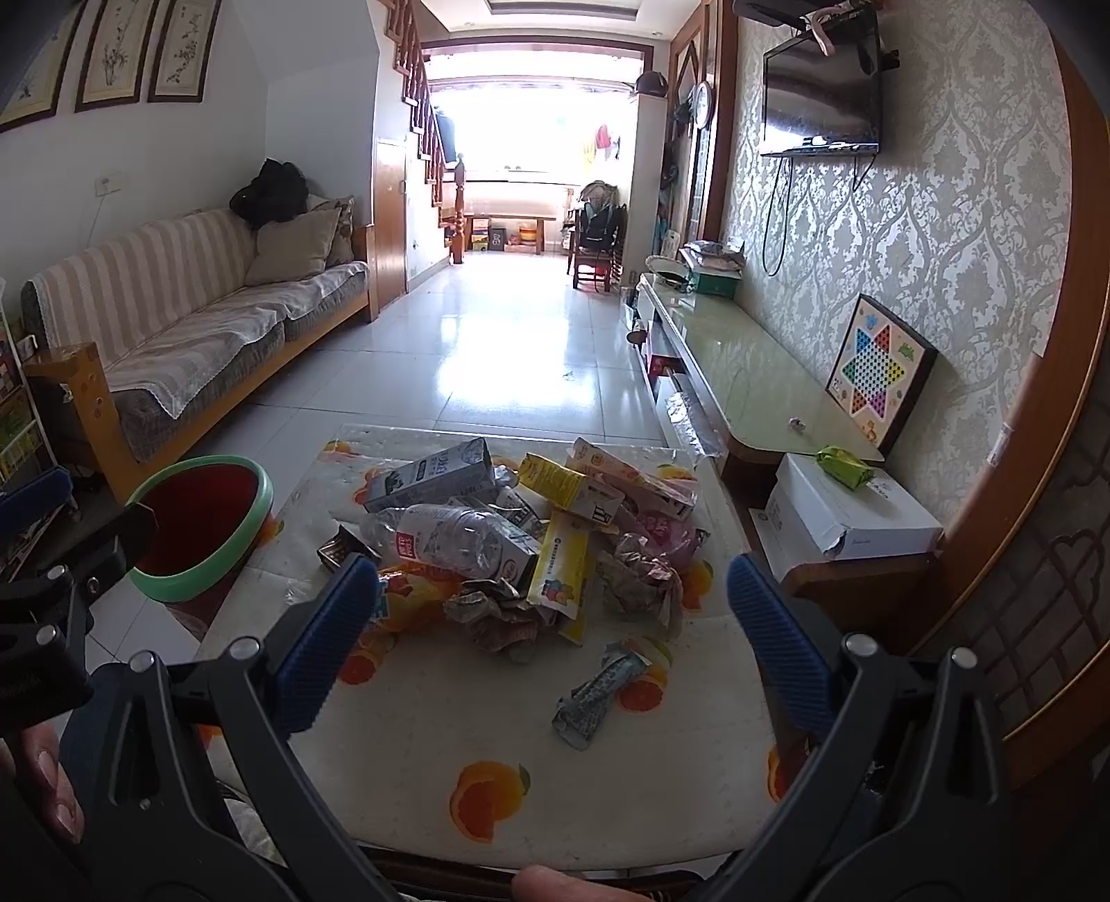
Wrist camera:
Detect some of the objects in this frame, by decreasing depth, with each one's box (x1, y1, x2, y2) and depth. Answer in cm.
beige pillow: [308, 194, 355, 268]; 196.1 cm
beige pillow: [245, 207, 340, 286]; 173.0 cm
Chinese checkers board: [826, 294, 937, 455]; 74.7 cm
green plastic packet: [816, 445, 874, 491]; 64.6 cm
white cardboard box: [775, 454, 942, 560]; 54.4 cm
crumpled pink wrapper: [615, 507, 709, 573]; 42.9 cm
gray cardboard box: [364, 438, 495, 513]; 42.0 cm
crumpled silver wrapper: [586, 534, 683, 638]; 35.3 cm
clear plastic bottle: [361, 504, 504, 579]; 33.6 cm
crumpled silver wrapper: [443, 579, 543, 663]; 31.6 cm
crumpled silver wrapper: [552, 643, 650, 751]; 27.5 cm

